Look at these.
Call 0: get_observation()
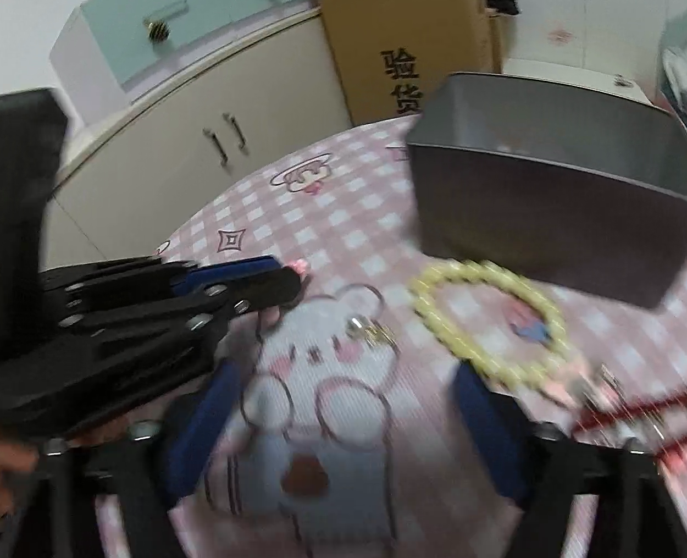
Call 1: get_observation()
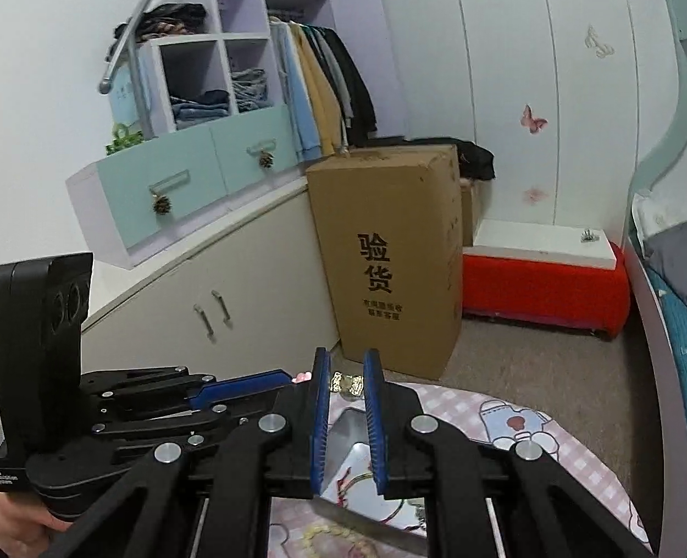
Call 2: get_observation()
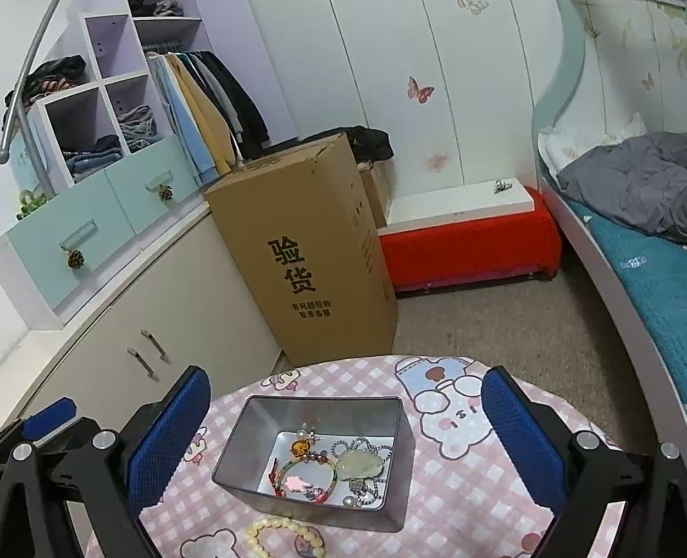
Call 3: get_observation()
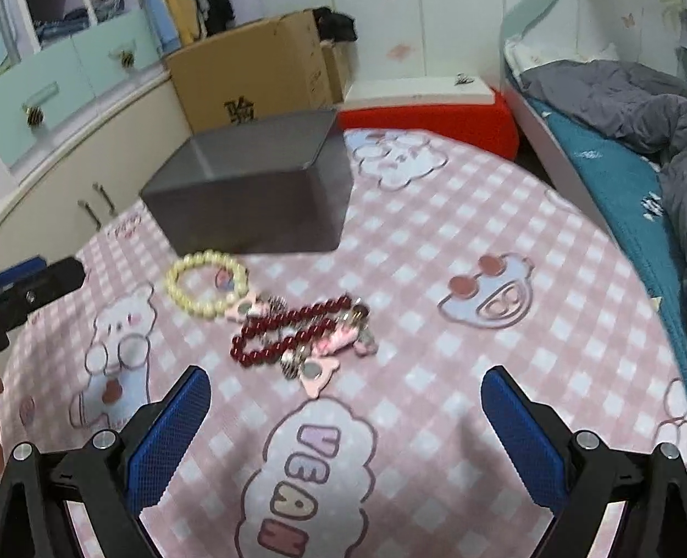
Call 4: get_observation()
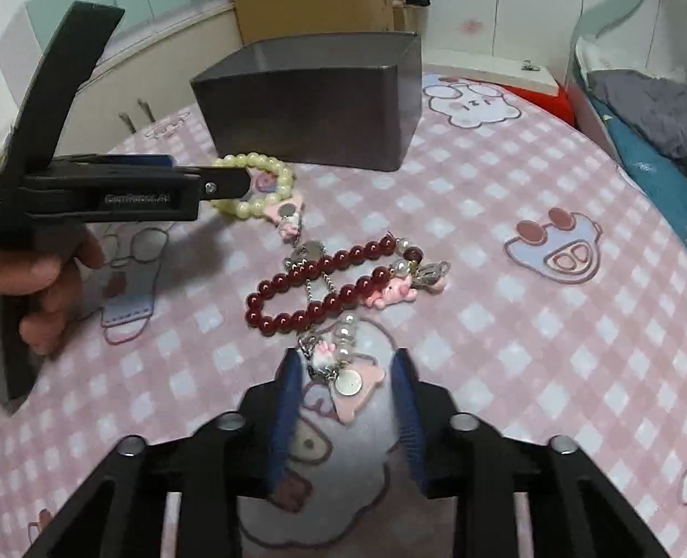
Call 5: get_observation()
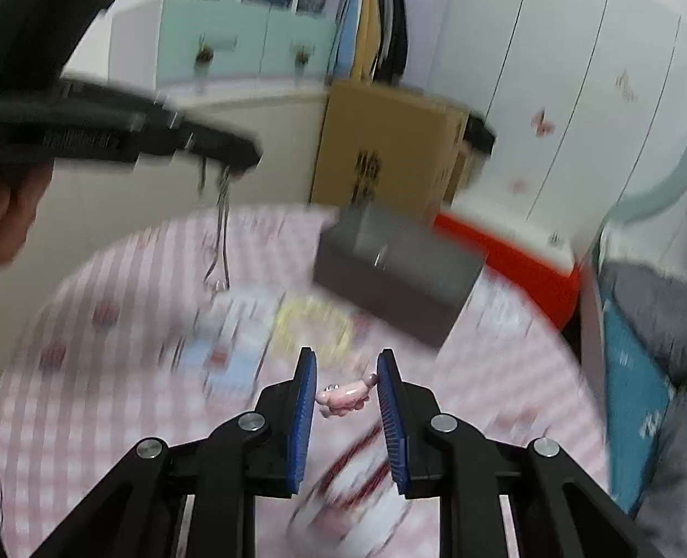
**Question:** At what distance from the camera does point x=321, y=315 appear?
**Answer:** About 31.0 cm.

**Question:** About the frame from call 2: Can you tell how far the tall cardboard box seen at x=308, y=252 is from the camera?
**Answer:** Close to 108.6 cm.

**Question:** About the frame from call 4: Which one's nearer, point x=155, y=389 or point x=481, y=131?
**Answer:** Point x=155, y=389 is closest.

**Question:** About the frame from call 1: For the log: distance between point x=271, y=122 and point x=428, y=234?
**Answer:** About 65.1 cm, straight-line.

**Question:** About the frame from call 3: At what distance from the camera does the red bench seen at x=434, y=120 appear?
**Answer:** About 123.5 cm.

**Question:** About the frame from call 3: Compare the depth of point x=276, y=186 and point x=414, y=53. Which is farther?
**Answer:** point x=414, y=53

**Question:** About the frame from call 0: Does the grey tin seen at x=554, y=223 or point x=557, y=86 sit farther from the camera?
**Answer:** Point x=557, y=86 is the more distant one.

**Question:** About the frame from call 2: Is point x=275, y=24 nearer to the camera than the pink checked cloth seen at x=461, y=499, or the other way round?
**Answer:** Going with the pink checked cloth seen at x=461, y=499.

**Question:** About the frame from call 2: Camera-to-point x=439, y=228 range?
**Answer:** Depth: 131.7 cm.

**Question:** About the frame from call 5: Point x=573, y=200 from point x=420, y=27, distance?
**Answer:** That's roughly 113.7 cm.

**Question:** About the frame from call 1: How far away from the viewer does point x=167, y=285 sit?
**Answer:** Point x=167, y=285 sits about 73.9 cm away.

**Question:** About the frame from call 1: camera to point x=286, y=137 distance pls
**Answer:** Depth: 114.2 cm.

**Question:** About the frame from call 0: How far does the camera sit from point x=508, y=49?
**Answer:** The depth is 113.1 cm.

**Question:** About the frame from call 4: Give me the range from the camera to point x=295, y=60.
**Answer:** It's 22.7 cm away.

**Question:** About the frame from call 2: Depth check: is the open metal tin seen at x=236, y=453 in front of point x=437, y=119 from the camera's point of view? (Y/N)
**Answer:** Y

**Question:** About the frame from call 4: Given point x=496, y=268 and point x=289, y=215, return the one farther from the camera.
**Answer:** It would be point x=289, y=215.

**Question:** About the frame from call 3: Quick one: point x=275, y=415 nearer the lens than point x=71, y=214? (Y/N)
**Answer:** Y

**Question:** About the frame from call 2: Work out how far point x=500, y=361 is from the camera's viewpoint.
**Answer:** About 112.1 cm.

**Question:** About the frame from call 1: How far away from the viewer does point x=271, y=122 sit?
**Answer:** Maybe 106.9 cm.

